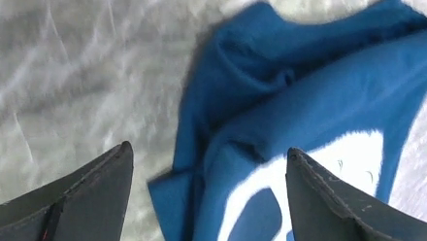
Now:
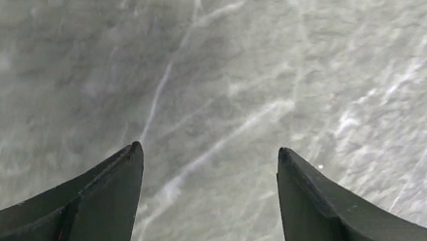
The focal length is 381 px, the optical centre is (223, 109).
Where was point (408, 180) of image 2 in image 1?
hidden
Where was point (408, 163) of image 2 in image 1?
hidden
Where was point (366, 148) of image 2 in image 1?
hidden
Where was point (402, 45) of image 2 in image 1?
hidden
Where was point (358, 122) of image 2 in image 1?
hidden
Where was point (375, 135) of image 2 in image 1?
hidden
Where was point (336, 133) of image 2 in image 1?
hidden
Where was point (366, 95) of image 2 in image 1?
hidden
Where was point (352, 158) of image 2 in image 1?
hidden
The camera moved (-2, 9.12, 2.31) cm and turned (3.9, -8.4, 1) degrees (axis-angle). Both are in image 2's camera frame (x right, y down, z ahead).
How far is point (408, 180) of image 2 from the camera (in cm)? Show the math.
In image 1: hidden, so can't triangulate
Depth: about 36.6 cm
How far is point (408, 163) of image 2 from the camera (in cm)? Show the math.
In image 1: hidden, so can't triangulate
Depth: about 35.2 cm
